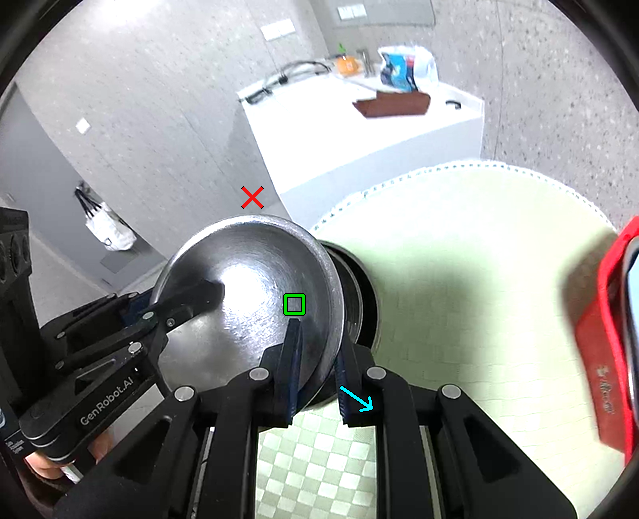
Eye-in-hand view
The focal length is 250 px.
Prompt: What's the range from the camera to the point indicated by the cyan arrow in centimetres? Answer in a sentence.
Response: The point indicated by the cyan arrow sits about 6.5 cm away.

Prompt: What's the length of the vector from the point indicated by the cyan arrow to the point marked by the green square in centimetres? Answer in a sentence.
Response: It comes to 8.5 cm.

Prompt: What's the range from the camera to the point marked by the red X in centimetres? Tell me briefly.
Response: Approximately 166.3 cm.

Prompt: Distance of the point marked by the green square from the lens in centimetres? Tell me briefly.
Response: 14.1 cm, roughly.

